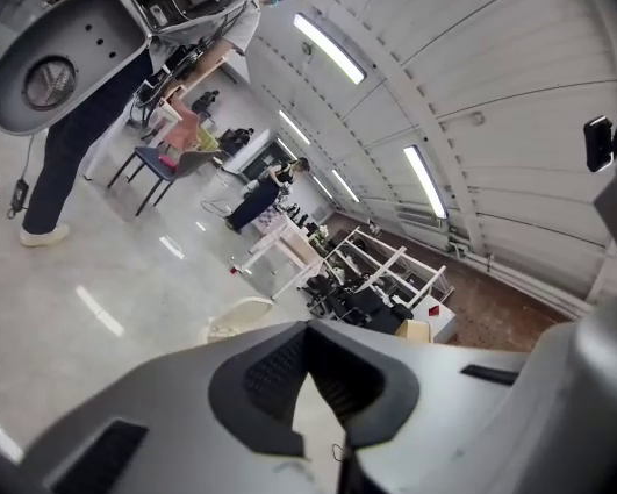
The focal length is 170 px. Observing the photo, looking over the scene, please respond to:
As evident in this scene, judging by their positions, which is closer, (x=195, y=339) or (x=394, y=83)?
(x=195, y=339)

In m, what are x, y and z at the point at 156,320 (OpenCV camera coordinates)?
(-0.779, 0.396, 0.698)

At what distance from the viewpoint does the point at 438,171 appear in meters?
2.069

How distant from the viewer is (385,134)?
7.688 ft

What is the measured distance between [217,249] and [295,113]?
3.993 metres

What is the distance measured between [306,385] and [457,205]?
3.052m

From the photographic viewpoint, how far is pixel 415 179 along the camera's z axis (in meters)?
2.631

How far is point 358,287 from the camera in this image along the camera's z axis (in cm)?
313.2

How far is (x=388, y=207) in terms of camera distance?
4.020m

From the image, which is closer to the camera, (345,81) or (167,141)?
(167,141)

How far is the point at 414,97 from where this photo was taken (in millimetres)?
1328

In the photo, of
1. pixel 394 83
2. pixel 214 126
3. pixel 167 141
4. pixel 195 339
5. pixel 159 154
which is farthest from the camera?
pixel 214 126

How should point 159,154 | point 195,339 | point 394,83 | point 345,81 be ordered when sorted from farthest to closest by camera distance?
point 345,81
point 394,83
point 159,154
point 195,339

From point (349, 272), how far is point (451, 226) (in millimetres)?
2405

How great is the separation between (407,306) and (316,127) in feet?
13.492

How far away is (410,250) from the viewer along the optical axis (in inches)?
142.06

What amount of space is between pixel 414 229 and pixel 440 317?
2.076 metres

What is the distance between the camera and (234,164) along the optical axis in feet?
13.179

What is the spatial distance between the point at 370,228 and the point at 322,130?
8.965 ft

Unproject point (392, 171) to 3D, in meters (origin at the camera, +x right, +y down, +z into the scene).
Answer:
(1.594, -1.407, 2.967)

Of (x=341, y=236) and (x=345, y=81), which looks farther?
(x=341, y=236)

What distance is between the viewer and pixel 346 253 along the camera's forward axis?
448.7cm

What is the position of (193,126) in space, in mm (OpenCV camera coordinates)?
(-1515, -1581, 1728)
